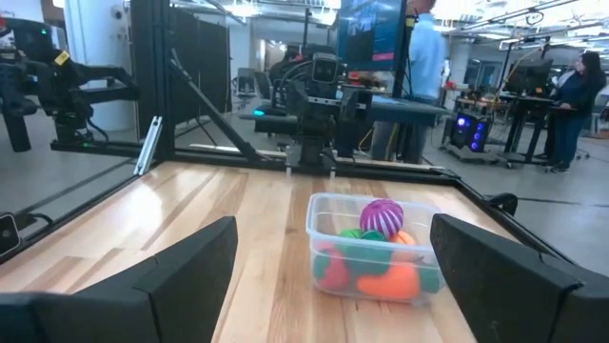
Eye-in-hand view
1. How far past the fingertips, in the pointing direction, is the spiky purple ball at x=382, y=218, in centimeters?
Roughly 23.3cm ahead of the tips.
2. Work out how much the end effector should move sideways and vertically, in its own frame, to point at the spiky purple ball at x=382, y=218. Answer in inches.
The alignment correction needed for the spiky purple ball at x=382, y=218 in gripper coordinates is 3.2in right and 4.9in down.
